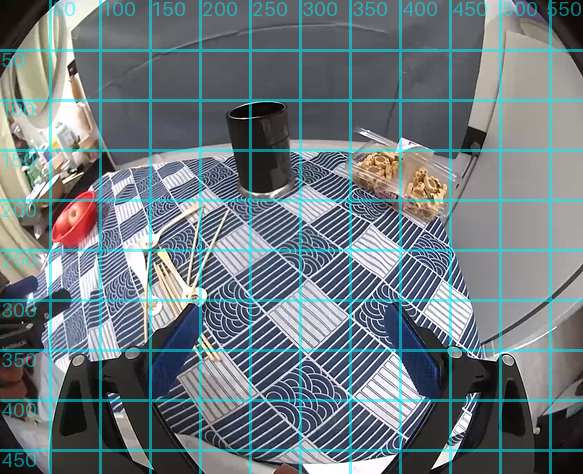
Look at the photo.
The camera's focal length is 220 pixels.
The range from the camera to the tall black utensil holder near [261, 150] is 34 cm.
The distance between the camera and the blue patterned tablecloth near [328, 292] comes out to 29 cm.
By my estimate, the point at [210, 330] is 26 cm from the camera.
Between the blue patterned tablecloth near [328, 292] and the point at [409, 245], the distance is 16 cm.
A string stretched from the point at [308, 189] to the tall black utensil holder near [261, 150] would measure 13 cm.
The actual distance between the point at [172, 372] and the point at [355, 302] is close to 25 cm.
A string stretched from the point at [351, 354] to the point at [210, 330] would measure 18 cm.
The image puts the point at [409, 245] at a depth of 33 cm.
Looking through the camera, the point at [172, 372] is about 7 cm away.
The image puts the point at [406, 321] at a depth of 9 cm.
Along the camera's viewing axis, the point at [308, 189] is 43 cm out.
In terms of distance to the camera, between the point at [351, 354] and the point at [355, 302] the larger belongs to the point at [355, 302].
